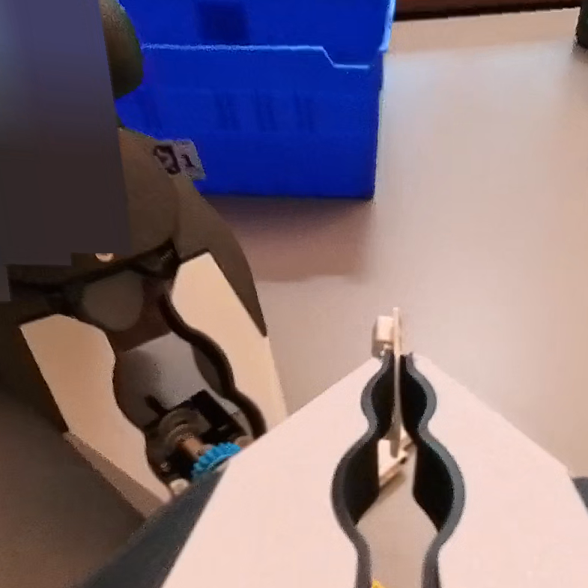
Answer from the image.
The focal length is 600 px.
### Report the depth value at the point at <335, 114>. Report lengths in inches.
15.3 in

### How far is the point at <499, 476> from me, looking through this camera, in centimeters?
8.6 cm

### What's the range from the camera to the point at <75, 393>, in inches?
9.2 in

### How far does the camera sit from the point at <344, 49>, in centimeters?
56.1 cm

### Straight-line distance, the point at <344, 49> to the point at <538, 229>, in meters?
0.255 m

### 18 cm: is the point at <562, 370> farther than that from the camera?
Yes

